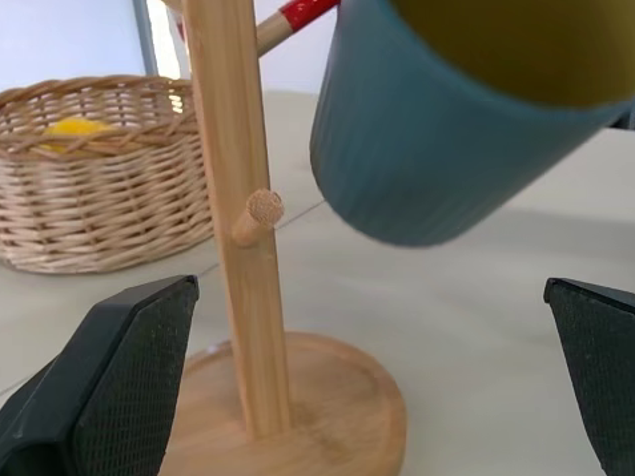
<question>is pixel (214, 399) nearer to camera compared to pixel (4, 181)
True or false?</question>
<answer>true</answer>
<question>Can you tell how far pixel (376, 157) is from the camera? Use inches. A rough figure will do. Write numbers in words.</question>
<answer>six inches</answer>
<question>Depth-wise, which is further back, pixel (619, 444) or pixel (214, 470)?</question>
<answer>pixel (214, 470)</answer>
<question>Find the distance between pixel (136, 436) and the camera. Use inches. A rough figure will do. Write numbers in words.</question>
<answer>three inches</answer>
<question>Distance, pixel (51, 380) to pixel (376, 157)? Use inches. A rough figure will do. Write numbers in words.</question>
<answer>four inches</answer>
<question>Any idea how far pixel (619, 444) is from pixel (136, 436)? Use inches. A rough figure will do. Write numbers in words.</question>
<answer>three inches</answer>
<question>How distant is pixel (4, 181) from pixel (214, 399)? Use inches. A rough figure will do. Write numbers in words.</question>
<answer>nine inches</answer>
